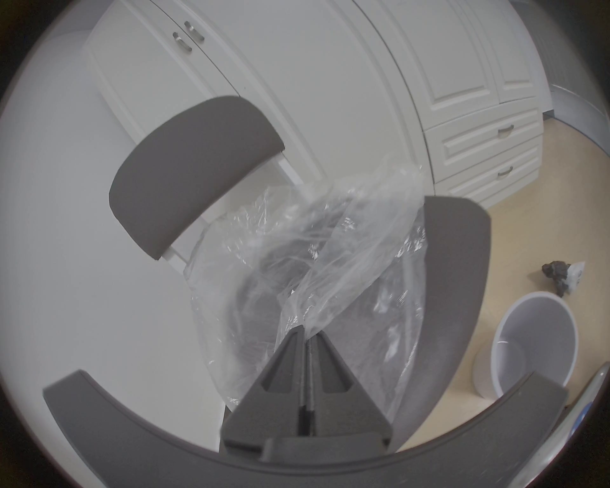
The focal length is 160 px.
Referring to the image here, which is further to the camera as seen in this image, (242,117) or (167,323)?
(167,323)

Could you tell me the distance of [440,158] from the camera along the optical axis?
1.298 feet

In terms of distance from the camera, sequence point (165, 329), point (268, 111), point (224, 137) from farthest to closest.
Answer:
point (165, 329)
point (268, 111)
point (224, 137)

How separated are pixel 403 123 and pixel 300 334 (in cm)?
55.0

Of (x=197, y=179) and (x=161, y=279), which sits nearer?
(x=197, y=179)

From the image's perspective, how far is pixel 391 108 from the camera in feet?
1.088

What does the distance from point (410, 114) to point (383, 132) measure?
0.098 metres

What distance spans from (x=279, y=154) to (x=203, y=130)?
183 millimetres

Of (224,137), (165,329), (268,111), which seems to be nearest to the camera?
(224,137)

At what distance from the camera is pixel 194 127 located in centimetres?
24.7

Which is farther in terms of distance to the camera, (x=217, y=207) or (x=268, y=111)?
(x=217, y=207)

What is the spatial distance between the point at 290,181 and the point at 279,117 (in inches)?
7.19

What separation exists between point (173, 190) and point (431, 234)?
411mm

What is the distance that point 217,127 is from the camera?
26.9cm

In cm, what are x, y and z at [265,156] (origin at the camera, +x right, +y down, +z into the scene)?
(-8.7, -19.7, 33.5)

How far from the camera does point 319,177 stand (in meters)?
0.477

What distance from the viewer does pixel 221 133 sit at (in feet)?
0.906

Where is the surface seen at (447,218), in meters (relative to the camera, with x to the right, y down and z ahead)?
(0.180, -0.033, 0.166)

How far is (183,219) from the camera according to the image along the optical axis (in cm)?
27.2

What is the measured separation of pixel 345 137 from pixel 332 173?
0.112 meters

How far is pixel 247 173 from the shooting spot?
1.078 ft

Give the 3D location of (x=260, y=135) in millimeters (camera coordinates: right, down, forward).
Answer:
(-97, -242, 318)

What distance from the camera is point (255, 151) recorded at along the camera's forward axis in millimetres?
318
